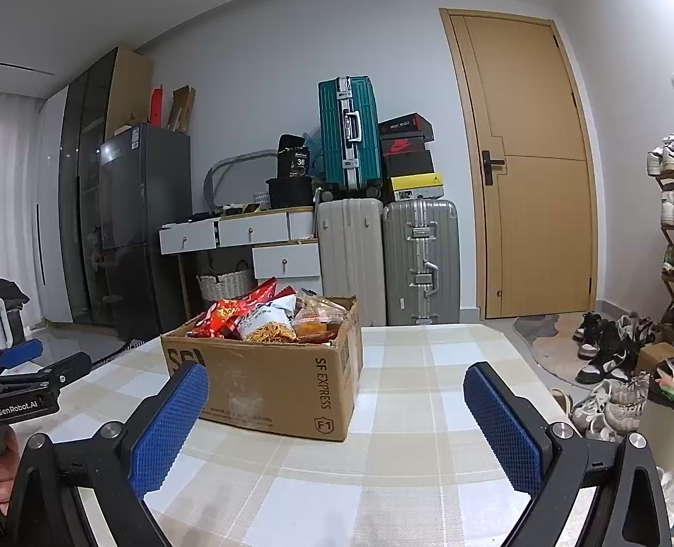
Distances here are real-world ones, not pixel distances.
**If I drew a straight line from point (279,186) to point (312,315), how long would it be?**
roughly 4.9 ft

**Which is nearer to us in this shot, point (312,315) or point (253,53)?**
point (312,315)

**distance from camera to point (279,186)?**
roughly 5.6 ft

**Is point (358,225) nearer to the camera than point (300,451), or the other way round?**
point (300,451)

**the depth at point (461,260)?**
roughly 6.8 ft

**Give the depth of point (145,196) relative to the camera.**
roughly 6.1 ft

